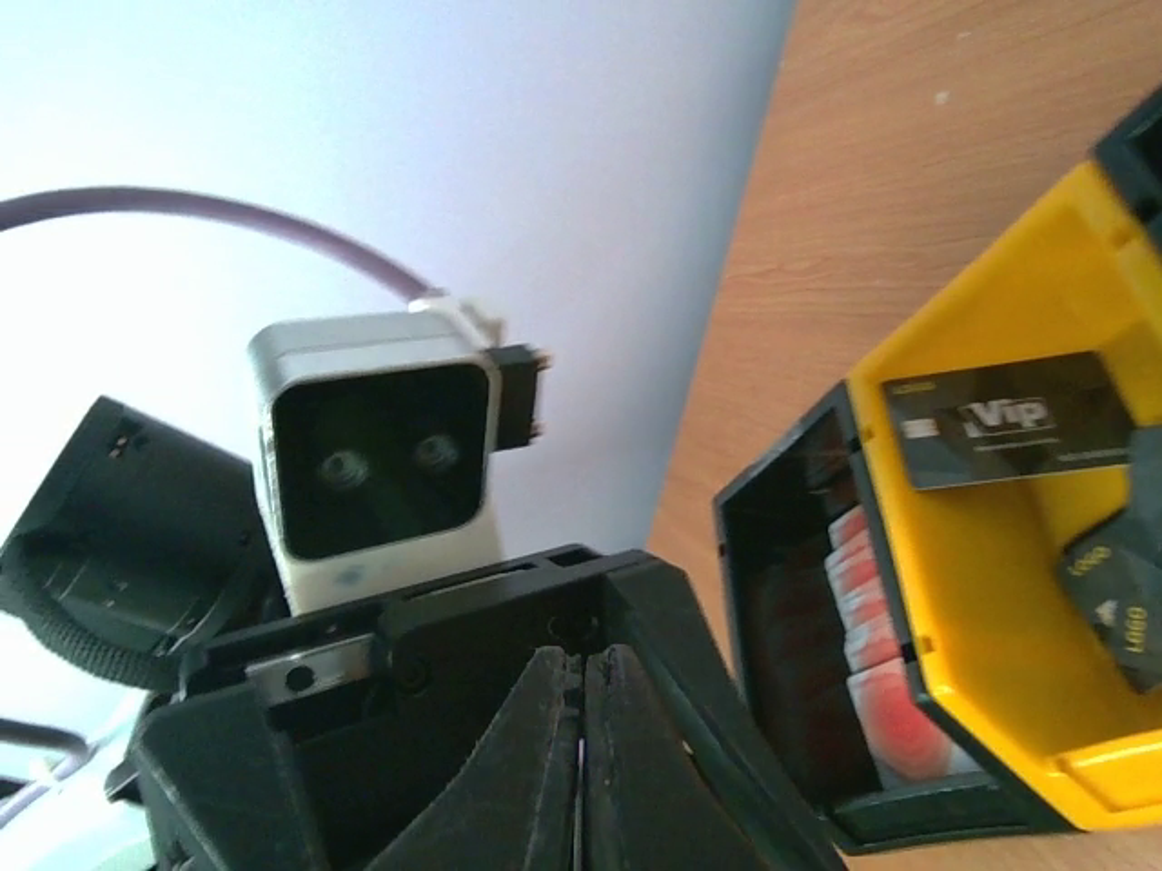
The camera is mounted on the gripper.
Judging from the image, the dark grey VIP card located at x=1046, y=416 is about 83mm long.
